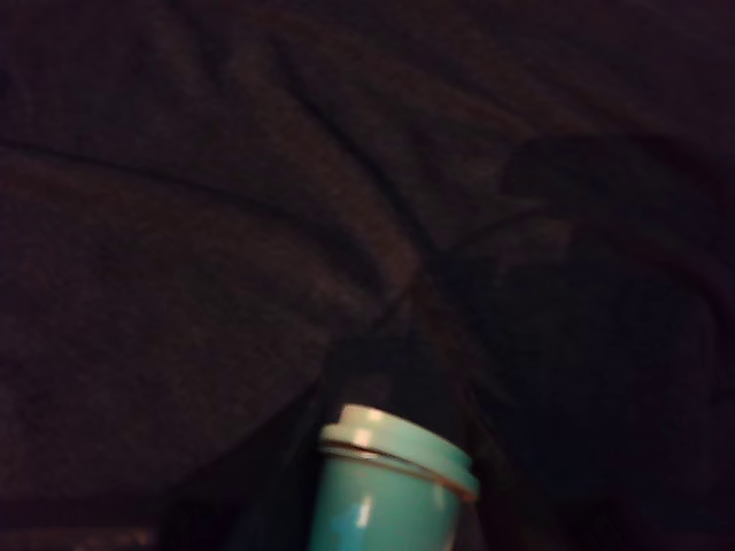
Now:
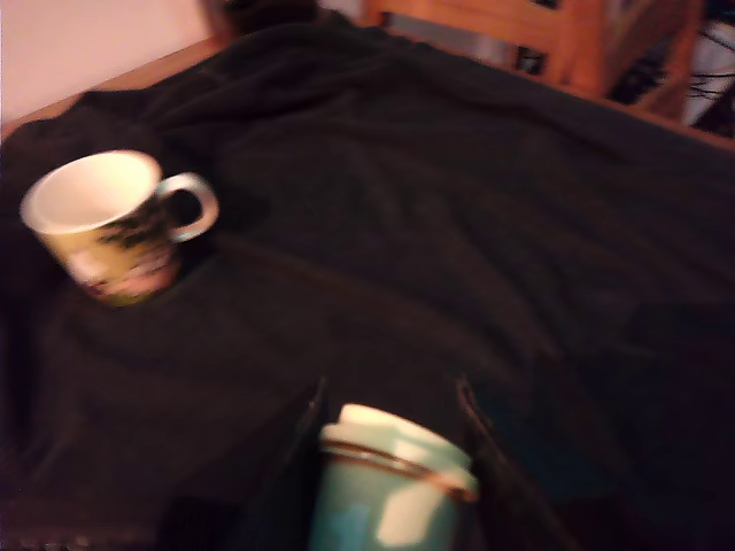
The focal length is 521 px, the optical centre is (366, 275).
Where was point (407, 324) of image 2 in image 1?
[211, 242]
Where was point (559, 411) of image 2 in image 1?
[427, 341]
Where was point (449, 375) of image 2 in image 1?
[274, 312]
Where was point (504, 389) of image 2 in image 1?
[351, 320]
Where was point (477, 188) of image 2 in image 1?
[310, 26]
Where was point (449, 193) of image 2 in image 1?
[271, 37]
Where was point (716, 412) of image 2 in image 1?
[631, 309]
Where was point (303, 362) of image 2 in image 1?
[52, 324]
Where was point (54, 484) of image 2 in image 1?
out of view
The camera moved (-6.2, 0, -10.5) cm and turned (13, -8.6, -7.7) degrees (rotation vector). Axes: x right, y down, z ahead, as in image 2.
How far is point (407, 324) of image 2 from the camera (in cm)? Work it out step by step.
Same point in image 1: (211, 242)
Lens distortion: small
Corrected for the turn = (211, 242) rotated by (-13, 8.6, 7.7) degrees = (290, 345)
Disparity in x = 290 - 407 = -117 px
Pixels from centre = 290 - 366 = -76 px
Depth = (focal length * move right - pixels from centre * move ahead) / disparity = (521 * (-6.2) - (-76) * (-10.5)) / (-117) = (-3230.2 - 798) / (-117) = -4028.2 / (-117) = 34.4 cm
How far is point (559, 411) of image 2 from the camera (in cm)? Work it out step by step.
Same point in image 1: (427, 341)
Lens distortion: small
Corrected for the turn = (427, 341) rotated by (-13, 8.6, 7.7) degrees = (496, 485)
Disparity in y = 485 - 411 = 74 px
Pixels from centre = 485 - 275 = 210 px
Depth = (focal length * move down - pixels from centre * move ahead) / disparity = (521 * 0 - 210 * (-10.5)) / 74 = (0 - (-2205)) / 74 = 2205 / 74 = 29.8 cm
